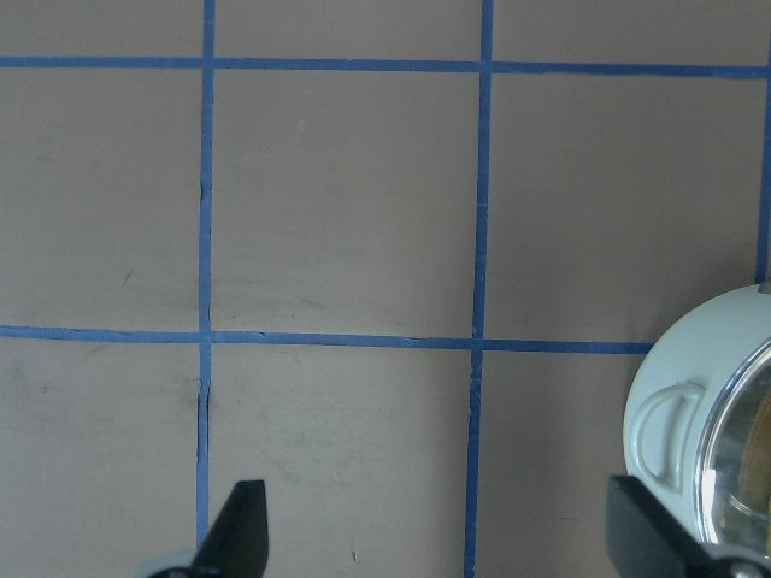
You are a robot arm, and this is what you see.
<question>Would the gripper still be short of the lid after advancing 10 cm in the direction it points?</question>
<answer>Yes</answer>
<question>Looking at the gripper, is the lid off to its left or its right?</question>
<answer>Right, no doubt.</answer>
